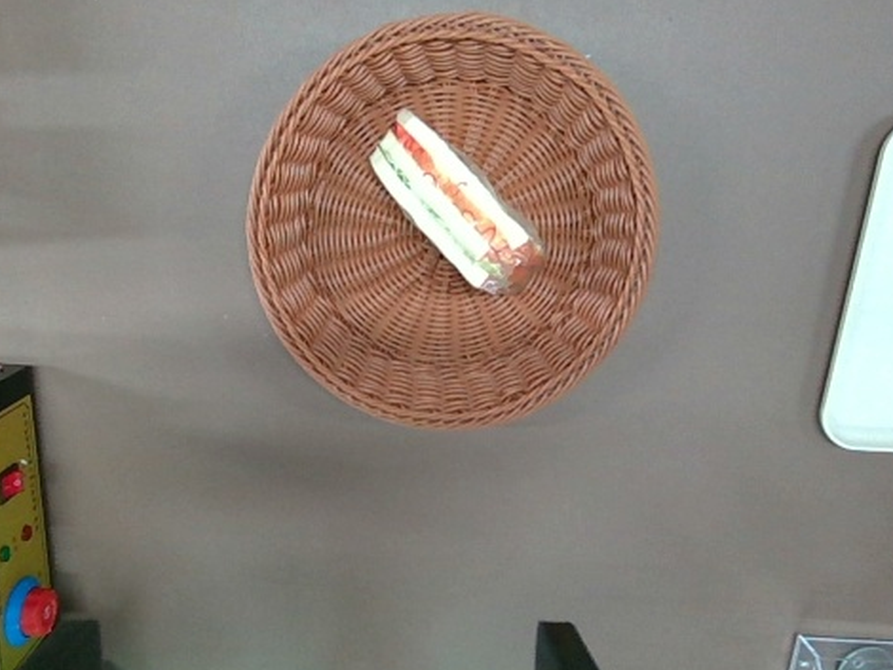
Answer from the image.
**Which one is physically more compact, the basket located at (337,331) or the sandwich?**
The sandwich.

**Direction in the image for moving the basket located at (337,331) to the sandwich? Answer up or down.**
Up.

